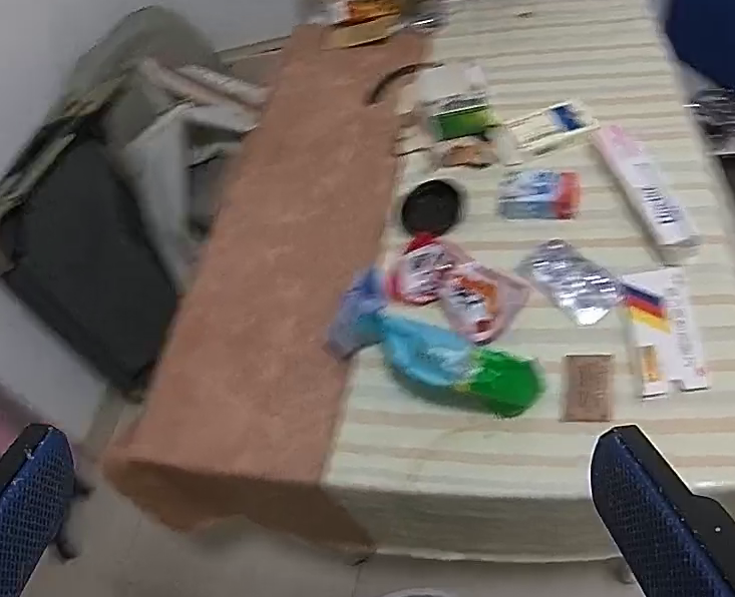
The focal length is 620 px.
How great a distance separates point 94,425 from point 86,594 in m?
0.470

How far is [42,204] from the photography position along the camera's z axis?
1.210m

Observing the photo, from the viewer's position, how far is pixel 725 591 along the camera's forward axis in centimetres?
7.1

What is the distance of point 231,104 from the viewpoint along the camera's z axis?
1.394m

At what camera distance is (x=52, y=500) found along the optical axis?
10.1 cm

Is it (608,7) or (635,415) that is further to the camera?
(608,7)

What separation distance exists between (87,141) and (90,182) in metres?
0.097

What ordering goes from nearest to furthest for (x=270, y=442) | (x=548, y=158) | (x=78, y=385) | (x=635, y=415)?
(x=635, y=415), (x=270, y=442), (x=548, y=158), (x=78, y=385)

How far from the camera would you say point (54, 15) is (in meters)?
1.348

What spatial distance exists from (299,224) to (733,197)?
1.272 m

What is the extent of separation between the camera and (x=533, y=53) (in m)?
0.925

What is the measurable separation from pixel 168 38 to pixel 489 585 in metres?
1.511

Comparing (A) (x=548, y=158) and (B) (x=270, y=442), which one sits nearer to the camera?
(B) (x=270, y=442)

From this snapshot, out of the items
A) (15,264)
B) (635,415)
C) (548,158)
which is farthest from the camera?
(15,264)

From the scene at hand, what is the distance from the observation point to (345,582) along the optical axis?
3.893 feet

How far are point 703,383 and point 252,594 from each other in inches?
41.10

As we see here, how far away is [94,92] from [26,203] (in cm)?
35.0

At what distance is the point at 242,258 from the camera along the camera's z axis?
0.822 meters

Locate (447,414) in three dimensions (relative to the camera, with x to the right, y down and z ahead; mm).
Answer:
(80, 116, 607)

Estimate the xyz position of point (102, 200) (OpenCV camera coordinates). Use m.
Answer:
(-0.621, -0.224, 1.349)

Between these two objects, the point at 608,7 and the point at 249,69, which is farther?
the point at 249,69

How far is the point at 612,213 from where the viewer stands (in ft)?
2.313

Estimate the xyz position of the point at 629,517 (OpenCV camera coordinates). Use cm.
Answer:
(4.8, 4.1, 10.2)
